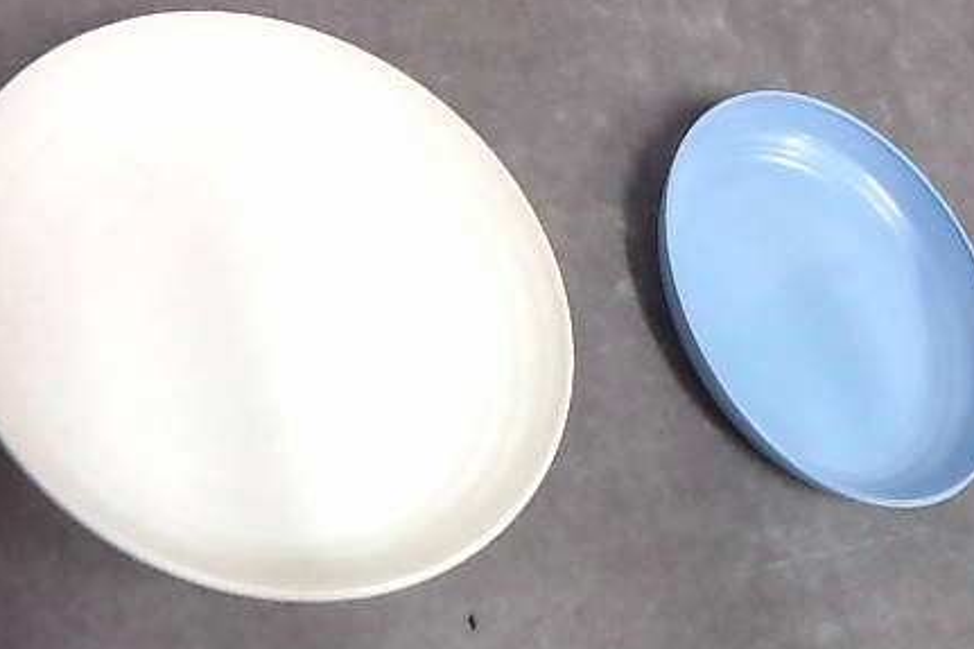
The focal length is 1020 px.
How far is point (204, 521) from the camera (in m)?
0.307
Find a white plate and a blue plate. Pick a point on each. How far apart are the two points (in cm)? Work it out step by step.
White plate: pixel (254, 299), depth ~ 34.5 cm
Blue plate: pixel (830, 299), depth ~ 48.3 cm
Difference across the image ~ 23.7 cm
Depth difference = 48.3 - 34.5 = 13.8 cm
Straight-line distance = sqrt(difference across the image**2 + depth difference**2) = sqrt(23.7**2 + 13.8**2) = 27.4 cm
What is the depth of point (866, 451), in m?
0.460
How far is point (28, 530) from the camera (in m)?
0.292
